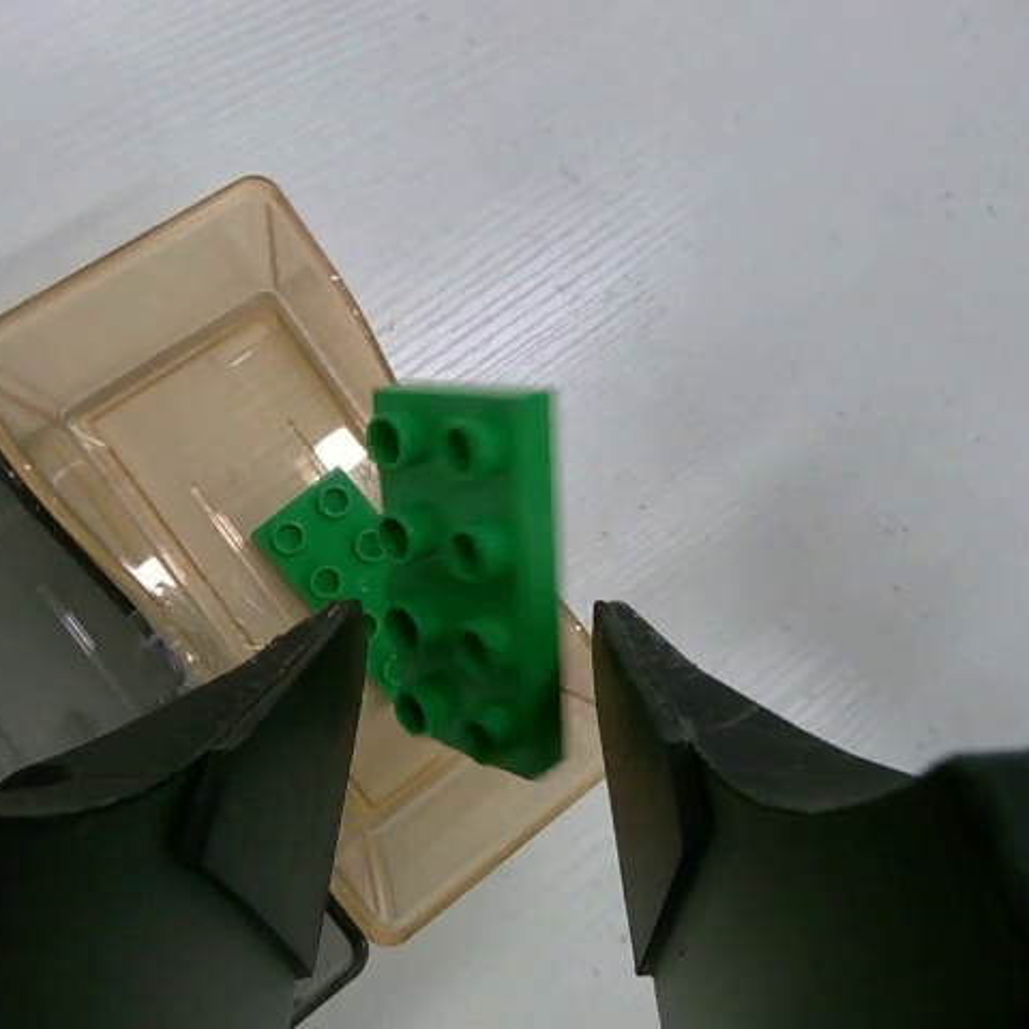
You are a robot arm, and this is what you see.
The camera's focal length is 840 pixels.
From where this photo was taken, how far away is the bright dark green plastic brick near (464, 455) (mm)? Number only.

131

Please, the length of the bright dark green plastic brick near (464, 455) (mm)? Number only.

62

